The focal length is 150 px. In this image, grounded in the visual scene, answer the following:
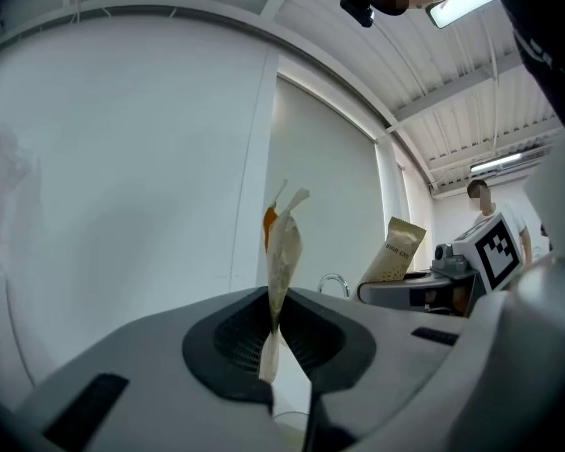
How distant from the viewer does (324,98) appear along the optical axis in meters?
1.166

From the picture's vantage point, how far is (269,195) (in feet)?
2.570

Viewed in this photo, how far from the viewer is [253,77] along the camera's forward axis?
626 millimetres

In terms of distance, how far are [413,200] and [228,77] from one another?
120.41 inches

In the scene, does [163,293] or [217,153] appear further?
[217,153]

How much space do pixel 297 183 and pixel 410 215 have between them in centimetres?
228.4

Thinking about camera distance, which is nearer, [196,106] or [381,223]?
[196,106]

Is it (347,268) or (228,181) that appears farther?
(347,268)

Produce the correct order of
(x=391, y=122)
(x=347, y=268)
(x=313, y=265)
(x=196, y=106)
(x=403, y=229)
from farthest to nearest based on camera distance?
(x=391, y=122)
(x=347, y=268)
(x=313, y=265)
(x=196, y=106)
(x=403, y=229)

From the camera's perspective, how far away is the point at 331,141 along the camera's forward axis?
115.6 centimetres

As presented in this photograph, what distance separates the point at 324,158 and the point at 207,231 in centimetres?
98.9

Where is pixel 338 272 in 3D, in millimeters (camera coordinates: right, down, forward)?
(394, 331, 1022)

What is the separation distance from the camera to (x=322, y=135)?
1.100 m

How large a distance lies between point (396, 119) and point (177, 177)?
238.2cm

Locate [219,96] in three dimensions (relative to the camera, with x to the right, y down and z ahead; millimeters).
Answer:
(-289, -599, 522)

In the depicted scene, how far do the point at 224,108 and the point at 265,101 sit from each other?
0.249m

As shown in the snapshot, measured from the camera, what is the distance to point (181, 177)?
1.437ft

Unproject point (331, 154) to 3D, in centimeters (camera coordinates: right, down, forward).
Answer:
(40.7, -58.0, 112.7)

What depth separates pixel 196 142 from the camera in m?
0.467

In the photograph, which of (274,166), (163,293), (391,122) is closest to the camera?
(163,293)

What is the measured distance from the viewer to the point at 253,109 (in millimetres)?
605

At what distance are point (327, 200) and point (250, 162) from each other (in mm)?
644

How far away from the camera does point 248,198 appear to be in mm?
557
